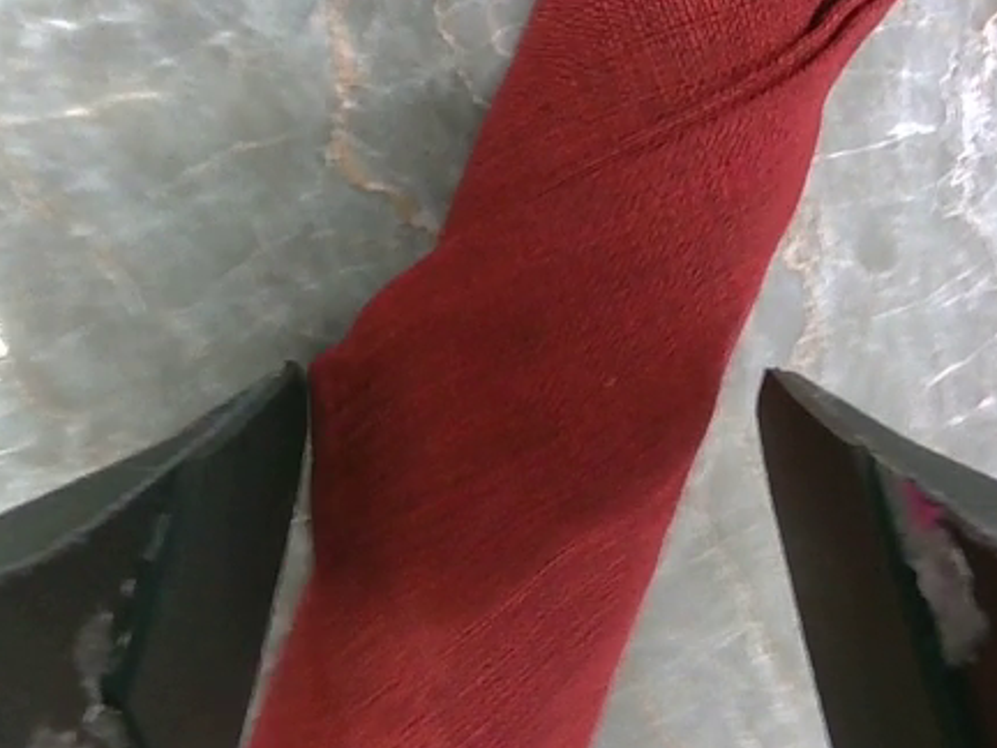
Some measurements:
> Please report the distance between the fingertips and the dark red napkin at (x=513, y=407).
15 millimetres
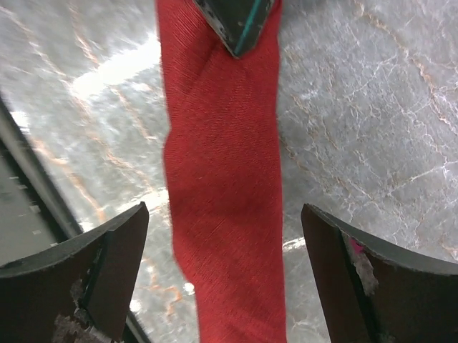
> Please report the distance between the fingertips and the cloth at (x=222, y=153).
31 millimetres
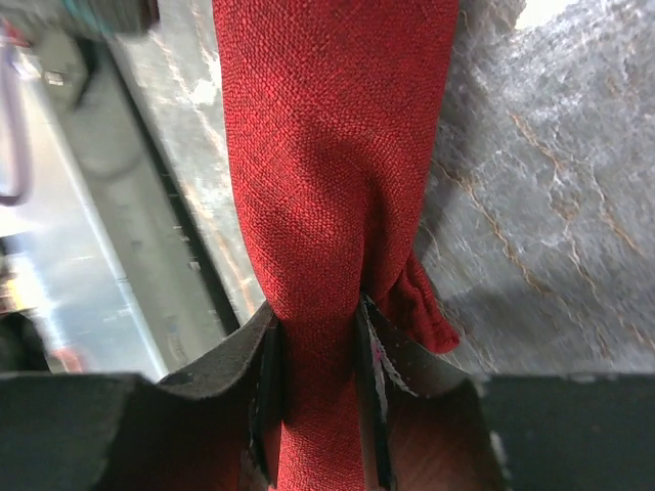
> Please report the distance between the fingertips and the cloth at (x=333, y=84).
82 millimetres
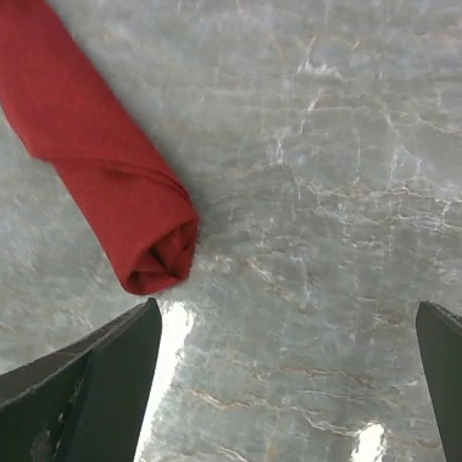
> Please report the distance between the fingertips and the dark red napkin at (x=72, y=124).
227 millimetres
